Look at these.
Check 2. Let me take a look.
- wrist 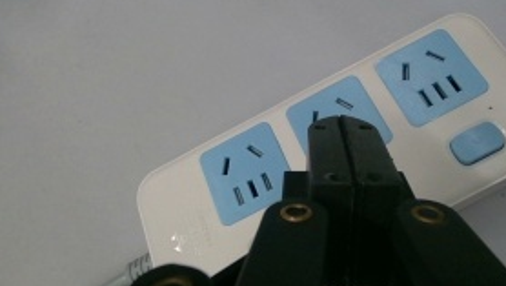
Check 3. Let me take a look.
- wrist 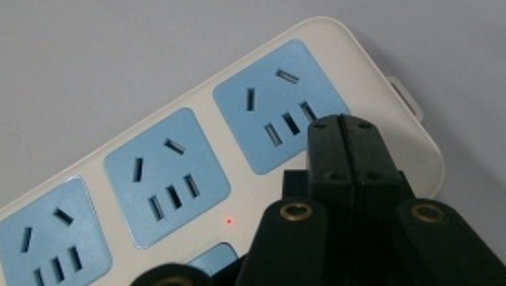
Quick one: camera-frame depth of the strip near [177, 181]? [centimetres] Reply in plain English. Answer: From the lens, the strip near [177, 181] is about 12.6 cm away.
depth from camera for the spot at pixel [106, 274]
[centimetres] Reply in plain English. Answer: The spot at pixel [106, 274] sits 12.5 cm from the camera.
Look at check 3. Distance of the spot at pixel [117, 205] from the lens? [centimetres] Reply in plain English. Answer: The camera is separated from the spot at pixel [117, 205] by 13.0 cm.
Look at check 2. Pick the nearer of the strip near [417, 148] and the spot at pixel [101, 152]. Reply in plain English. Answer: Between the strip near [417, 148] and the spot at pixel [101, 152], the one more in the foreground is the strip near [417, 148].
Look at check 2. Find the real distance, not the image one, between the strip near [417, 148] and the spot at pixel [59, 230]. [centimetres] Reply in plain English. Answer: The real-world distance between the strip near [417, 148] and the spot at pixel [59, 230] is approximately 18.8 cm.
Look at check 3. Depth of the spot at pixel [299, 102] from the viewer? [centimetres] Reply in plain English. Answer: From the lens, the spot at pixel [299, 102] is about 12.0 cm away.
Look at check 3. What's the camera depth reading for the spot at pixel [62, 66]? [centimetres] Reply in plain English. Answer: Relative to the camera, the spot at pixel [62, 66] sits at a depth of 19.0 cm.
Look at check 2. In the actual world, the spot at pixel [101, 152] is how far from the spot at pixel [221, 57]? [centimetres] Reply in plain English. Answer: The straight-line distance between the spot at pixel [101, 152] and the spot at pixel [221, 57] is 8.6 cm.
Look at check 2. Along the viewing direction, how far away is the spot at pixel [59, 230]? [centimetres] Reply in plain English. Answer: The depth of the spot at pixel [59, 230] is 22.5 cm.
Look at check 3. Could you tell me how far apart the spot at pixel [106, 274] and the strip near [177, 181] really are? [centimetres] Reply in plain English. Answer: The segment joining the spot at pixel [106, 274] and the strip near [177, 181] has a length of 3.4 cm.
